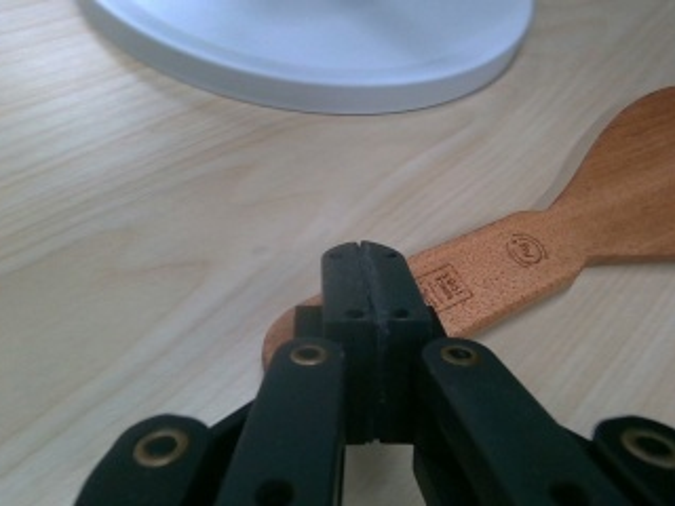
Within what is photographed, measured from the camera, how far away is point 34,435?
0.09 meters

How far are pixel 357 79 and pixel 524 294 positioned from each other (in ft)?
0.29

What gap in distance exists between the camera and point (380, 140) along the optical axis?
0.16 m

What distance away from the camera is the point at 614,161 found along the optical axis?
16.6cm

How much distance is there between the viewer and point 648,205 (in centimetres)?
15.2

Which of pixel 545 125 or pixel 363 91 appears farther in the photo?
pixel 545 125

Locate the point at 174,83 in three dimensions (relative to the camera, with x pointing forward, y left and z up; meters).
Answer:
(0.155, 0.057, 0.059)

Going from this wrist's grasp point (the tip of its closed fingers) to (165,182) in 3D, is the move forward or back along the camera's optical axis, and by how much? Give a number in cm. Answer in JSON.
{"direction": "forward", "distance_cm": 1.8}

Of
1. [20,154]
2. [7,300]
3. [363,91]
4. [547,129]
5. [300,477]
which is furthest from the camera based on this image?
[547,129]

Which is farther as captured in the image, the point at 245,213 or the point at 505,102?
the point at 505,102

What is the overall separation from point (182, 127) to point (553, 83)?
0.15 m

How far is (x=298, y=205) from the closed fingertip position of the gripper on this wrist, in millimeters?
35

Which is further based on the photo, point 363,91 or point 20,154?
point 363,91

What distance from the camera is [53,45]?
155mm

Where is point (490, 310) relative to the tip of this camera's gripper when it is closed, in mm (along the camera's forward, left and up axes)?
(3, -34, -7)

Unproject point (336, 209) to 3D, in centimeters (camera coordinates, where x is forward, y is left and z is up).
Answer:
(13.8, 0.0, 1.3)

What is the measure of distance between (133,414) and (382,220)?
0.276ft

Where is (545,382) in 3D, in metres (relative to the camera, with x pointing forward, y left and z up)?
(0.119, -0.053, -0.033)

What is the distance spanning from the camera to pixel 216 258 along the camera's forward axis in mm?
121

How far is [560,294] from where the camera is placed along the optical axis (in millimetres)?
136

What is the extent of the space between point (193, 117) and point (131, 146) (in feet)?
0.07

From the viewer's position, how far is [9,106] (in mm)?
137

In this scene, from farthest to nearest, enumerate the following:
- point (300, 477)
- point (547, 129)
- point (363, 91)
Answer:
point (547, 129), point (363, 91), point (300, 477)

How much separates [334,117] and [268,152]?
3.0cm

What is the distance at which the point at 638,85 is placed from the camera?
0.21 m

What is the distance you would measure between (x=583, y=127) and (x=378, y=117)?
0.272ft

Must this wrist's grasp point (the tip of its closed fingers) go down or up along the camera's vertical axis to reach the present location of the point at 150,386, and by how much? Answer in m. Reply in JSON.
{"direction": "down", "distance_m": 0.023}
